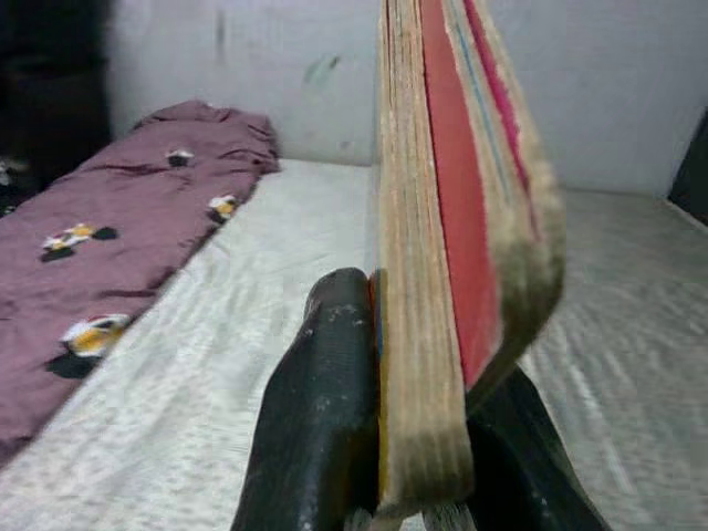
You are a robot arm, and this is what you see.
### How far is the surface at (x=465, y=73) to the surface at (x=123, y=415) in centimetres? Tell me briefly.
I get 59.6 cm.

### closer to camera: the surface at (x=653, y=406) or the surface at (x=465, y=73)? Tell me briefly.
It's the surface at (x=465, y=73).

### How far away from the viewer does the surface at (x=521, y=413) sit in centimetres? Tell me briefly.
About 6.6 cm from the camera.

